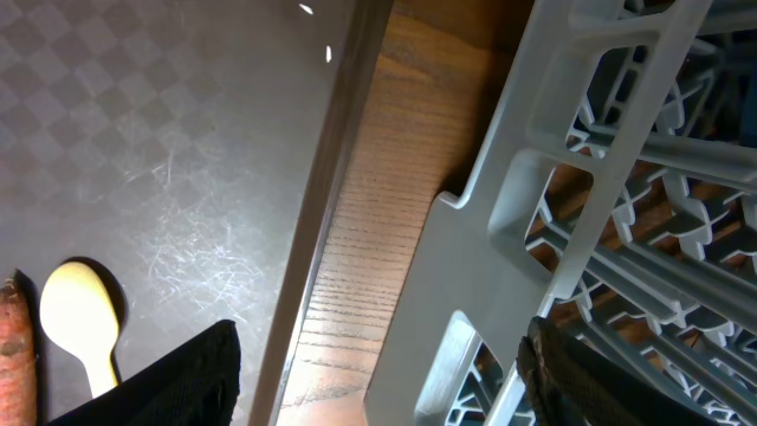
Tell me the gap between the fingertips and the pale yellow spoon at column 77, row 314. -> 7.0 inches
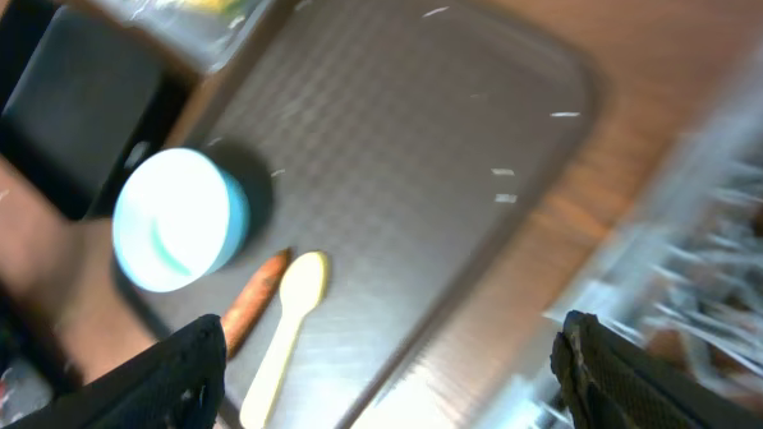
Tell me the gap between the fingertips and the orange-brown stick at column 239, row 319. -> 11.4 inches
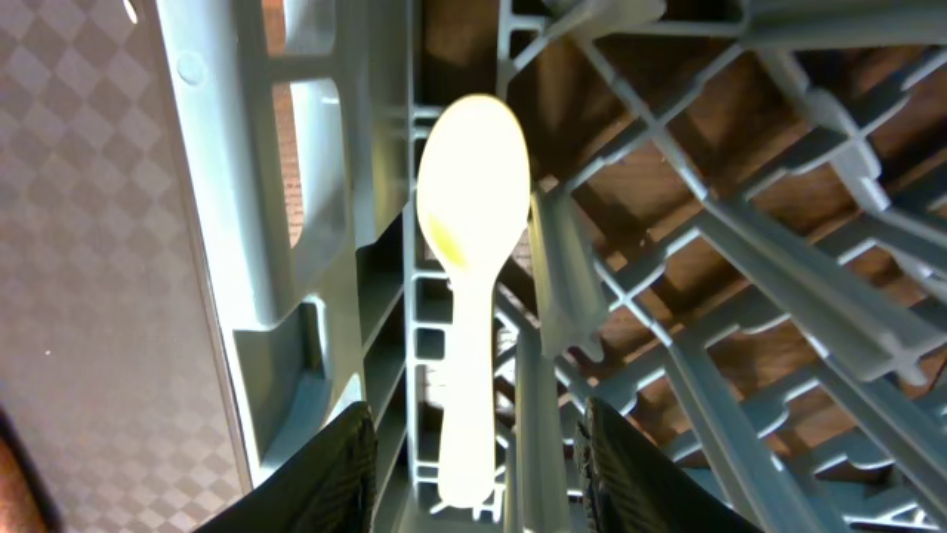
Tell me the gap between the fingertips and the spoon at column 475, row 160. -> 2.9 inches
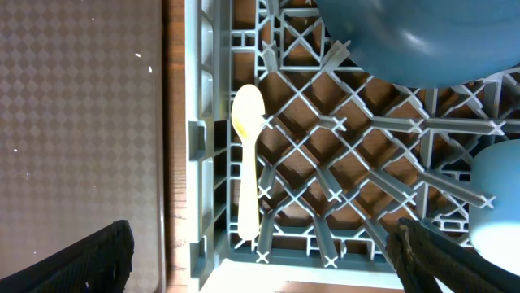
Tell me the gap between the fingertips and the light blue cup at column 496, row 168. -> 8.6 inches
